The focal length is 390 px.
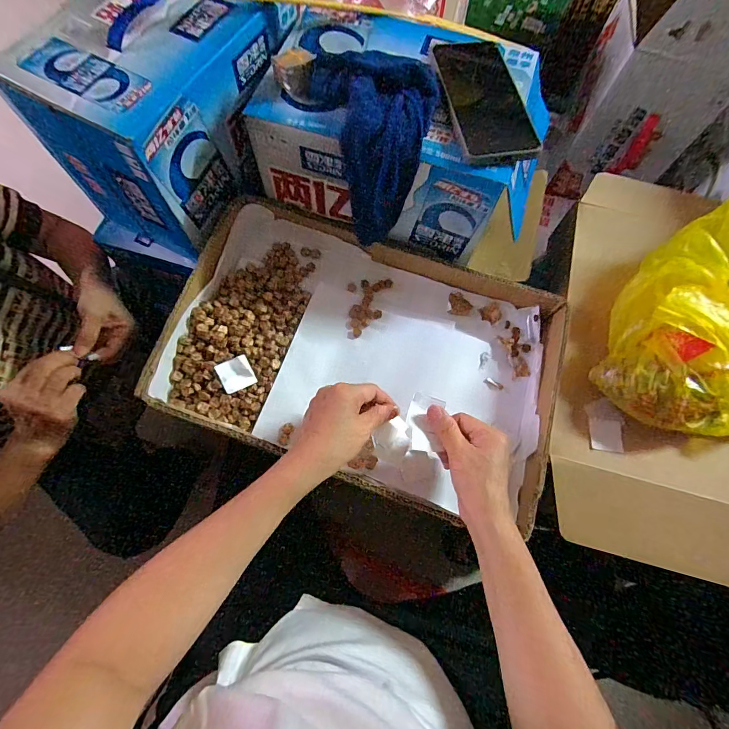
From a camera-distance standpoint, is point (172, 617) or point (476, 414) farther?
point (476, 414)

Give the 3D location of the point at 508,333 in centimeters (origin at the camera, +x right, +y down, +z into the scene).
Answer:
(18.9, -4.0, 50.7)

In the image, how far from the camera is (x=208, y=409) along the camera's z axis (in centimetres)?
43.5

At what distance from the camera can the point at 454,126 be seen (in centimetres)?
38.5

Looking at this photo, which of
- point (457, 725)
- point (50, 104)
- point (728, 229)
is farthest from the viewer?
point (728, 229)

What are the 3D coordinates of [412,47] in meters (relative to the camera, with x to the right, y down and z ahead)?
(0.055, -0.357, 0.439)

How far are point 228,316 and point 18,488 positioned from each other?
0.318 meters

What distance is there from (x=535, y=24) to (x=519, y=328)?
0.547m

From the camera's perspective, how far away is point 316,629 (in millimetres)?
363

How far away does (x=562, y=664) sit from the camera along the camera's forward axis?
0.959ft

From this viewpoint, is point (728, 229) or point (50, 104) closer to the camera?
point (50, 104)

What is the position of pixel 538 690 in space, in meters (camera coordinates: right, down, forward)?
(0.134, 0.250, 0.293)

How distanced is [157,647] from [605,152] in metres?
0.935

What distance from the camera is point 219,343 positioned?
0.443 metres

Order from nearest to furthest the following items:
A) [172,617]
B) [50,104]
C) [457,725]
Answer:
[172,617] < [457,725] < [50,104]

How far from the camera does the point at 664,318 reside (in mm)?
399

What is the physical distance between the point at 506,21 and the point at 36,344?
2.973 ft

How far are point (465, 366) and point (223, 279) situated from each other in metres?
0.325

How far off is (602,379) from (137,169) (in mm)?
533

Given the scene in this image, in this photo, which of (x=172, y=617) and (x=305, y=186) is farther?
(x=305, y=186)

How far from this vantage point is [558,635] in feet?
0.992

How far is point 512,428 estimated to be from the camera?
46.8 cm

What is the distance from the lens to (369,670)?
321 mm
